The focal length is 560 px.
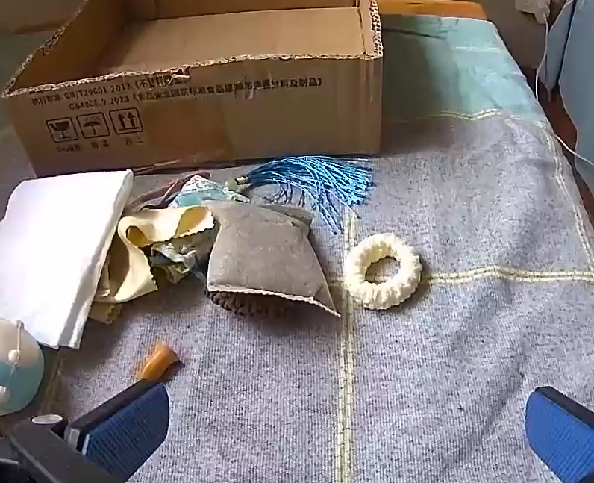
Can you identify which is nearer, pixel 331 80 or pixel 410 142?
pixel 331 80

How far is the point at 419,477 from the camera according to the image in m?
0.221

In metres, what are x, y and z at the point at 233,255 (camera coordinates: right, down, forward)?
(-0.031, 0.007, 0.271)

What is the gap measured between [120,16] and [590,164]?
0.858m

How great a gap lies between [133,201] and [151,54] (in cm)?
19.8

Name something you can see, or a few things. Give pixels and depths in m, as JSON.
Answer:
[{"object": "grey checked blanket", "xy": [443, 270], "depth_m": 0.304}, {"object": "yellow cloth", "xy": [129, 276], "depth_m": 0.296}, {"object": "open cardboard box", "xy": [210, 106], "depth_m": 0.341}, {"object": "folded white cloth", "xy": [46, 248], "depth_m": 0.298}, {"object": "cream scrunchie", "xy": [383, 270], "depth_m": 0.310}, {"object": "grey pouch", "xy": [263, 255], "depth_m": 0.277}]

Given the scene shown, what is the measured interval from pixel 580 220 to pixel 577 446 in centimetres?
26.9

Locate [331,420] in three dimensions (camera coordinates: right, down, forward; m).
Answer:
(0.015, 0.083, 0.249)

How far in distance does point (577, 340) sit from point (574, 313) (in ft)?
0.057

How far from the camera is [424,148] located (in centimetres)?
37.4

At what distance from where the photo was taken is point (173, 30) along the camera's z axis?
51.4cm

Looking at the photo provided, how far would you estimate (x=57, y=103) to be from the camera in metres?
0.336

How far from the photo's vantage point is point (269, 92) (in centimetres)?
33.4

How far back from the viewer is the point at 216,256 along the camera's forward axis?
0.891 feet

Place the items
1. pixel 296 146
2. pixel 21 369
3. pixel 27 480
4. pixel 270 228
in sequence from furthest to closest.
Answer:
pixel 296 146
pixel 270 228
pixel 21 369
pixel 27 480

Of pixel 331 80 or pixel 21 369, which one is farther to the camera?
pixel 331 80

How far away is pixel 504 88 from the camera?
426 millimetres

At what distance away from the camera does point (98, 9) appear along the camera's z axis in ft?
1.542
